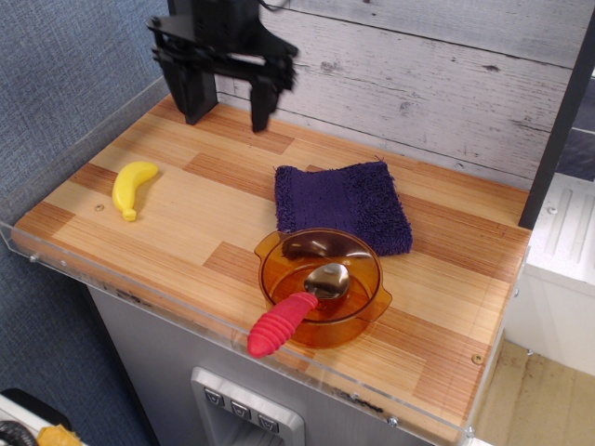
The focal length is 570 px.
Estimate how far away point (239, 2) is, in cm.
34.0
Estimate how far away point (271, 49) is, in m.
0.359
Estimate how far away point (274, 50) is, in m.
0.358
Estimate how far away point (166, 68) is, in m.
0.381
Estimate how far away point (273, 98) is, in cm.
37.7
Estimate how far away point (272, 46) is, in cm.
36.0
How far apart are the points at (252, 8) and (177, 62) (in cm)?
6.1
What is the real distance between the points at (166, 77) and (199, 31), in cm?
4.9
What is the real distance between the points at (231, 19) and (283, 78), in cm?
5.1
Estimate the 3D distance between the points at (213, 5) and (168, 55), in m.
0.057
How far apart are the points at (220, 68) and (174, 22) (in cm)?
4.2
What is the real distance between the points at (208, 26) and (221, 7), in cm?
1.8
